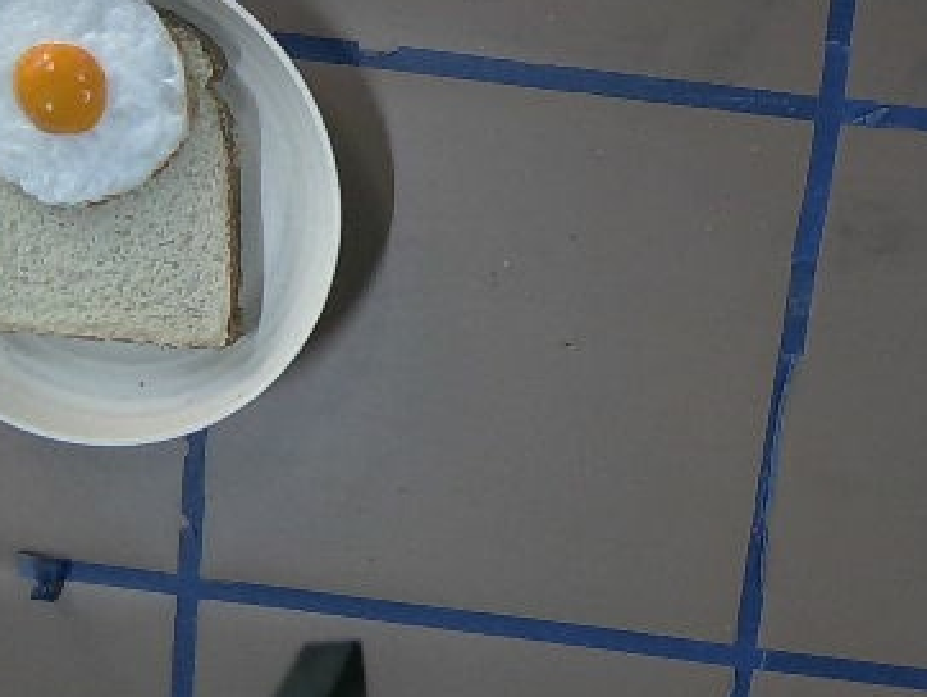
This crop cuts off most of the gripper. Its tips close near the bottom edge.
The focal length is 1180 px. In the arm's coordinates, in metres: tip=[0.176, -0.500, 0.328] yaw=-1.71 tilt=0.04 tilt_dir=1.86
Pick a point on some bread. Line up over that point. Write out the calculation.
Bread: pixel (134, 267)
Where the gripper would land: (697, 281)
Gap right in the image ≈ -0.229 m
Gap up in the image ≈ 0.010 m
Image right, in the arm's axes = (cos(yaw), sin(yaw)) = (cos(-1.71), sin(-1.71)) = (-0.139, -0.990)
Image up, in the arm's axes = (-sin(yaw), cos(yaw)) = (0.990, -0.139)
Move = gap right × image right + gap up × image up = -0.229 × (-0.139, -0.990) + 0.010 × (0.990, -0.139) = (0.042, 0.225) m
Goal = tip + move = (0.176, -0.500) + (0.042, 0.225) = (0.218, -0.275) m
Length of the move = √(0.042² + 0.225²) = 0.229 m
Already lined up (within 0.02 m)? 0.229 ≥ 0.02, so no
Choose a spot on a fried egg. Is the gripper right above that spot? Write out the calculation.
Fried egg: pixel (72, 101)
Where the gripper would land: (697, 281)
Gap right in the image ≈ -0.240 m
Gap up in the image ≈ 0.077 m
Image right, in the arm's axes = (cos(yaw), sin(yaw)) = (cos(-1.71), sin(-1.71)) = (-0.139, -0.990)
Image up, in the arm's axes = (-sin(yaw), cos(yaw)) = (0.990, -0.139)
Move = gap right × image right + gap up × image up = -0.240 × (-0.139, -0.990) + 0.077 × (0.990, -0.139) = (0.110, 0.227) m
Goal = tip + move = (0.176, -0.500) + (0.110, 0.227) = (0.286, -0.273) m
Length of the move = √(0.110² + 0.227²) = 0.252 m
Lined up (within 0.02 m)? 0.252 ≥ 0.02, so no
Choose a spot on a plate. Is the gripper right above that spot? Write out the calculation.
Plate: pixel (72, 390)
Where the gripper would land: (697, 281)
Gap right in the image ≈ -0.263 m
Gap up in the image ≈ -0.044 m
Image right, in the arm's axes = (cos(yaw), sin(yaw)) = (cos(-1.71), sin(-1.71)) = (-0.139, -0.990)
Image up, in the arm's axes = (-sin(yaw), cos(yaw)) = (0.990, -0.139)
Move = gap right × image right + gap up × image up = -0.263 × (-0.139, -0.990) + (-0.044) × (0.990, -0.139) = (-0.007, 0.266) m
Goal = tip + move = (0.176, -0.500) + (-0.007, 0.266) = (0.169, -0.234) m
Length of the move = √((-0.007)² + 0.266²) = 0.266 m
Lined up (within 0.02 m)? 0.266 ≥ 0.02, so no
